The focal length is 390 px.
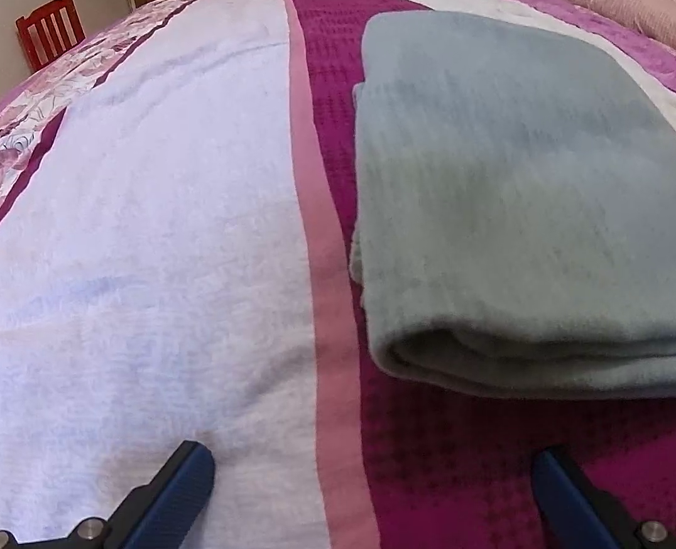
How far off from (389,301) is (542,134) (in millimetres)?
104

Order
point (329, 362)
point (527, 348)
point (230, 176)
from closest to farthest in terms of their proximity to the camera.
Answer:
point (527, 348) < point (329, 362) < point (230, 176)

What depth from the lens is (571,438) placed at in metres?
0.09

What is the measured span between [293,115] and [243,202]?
74mm

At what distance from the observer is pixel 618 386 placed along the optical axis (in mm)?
77

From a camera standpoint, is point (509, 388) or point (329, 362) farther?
point (329, 362)

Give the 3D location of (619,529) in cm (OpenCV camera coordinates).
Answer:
(5.8, 5.0, 5.0)

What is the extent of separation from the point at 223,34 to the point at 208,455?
410 mm

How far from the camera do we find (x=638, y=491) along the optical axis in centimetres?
7.6

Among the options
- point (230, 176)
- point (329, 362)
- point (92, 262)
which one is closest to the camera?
point (329, 362)

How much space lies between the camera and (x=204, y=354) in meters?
0.11

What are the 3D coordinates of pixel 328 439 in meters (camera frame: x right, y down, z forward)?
(-0.003, 0.043, 0.095)

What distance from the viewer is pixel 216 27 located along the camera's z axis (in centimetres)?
38.2

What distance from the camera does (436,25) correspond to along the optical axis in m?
0.16

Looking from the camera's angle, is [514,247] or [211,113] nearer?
[514,247]

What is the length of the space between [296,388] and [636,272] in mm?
105

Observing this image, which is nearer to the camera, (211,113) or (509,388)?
(509,388)

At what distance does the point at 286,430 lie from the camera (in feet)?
0.32

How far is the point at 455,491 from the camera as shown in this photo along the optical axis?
3.35 inches

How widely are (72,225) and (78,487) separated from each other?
0.416 feet

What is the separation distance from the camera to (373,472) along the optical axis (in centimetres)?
8.9

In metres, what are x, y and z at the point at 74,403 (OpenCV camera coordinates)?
(-0.090, 0.038, 0.102)
